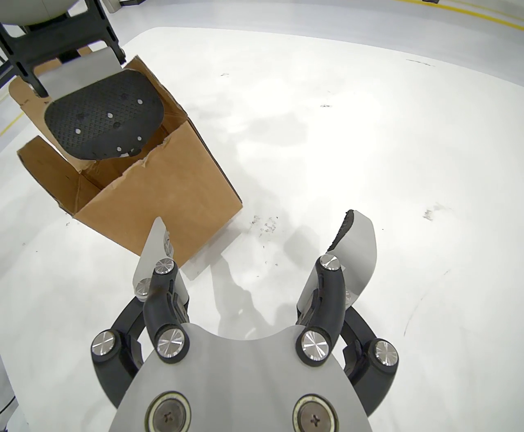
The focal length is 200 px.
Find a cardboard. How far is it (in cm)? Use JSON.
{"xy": [175, 180], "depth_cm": 13.1}
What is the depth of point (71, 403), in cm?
15.7
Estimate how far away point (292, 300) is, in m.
0.155
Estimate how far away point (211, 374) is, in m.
0.055
